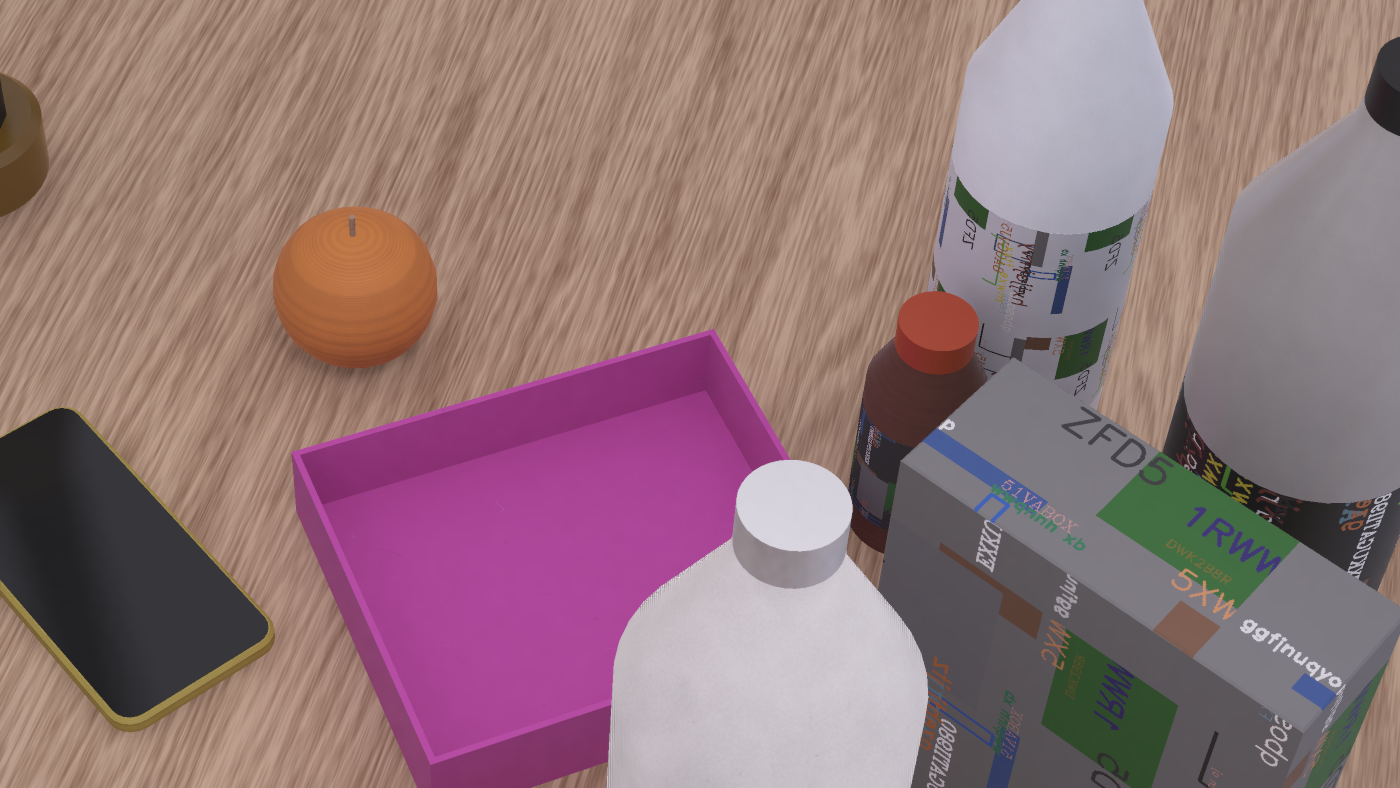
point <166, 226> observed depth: 119.6cm
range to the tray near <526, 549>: 109.0cm
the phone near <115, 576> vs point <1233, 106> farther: point <1233, 106>
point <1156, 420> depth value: 115.7cm
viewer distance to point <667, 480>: 111.7cm
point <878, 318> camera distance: 118.5cm
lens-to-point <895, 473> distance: 106.5cm
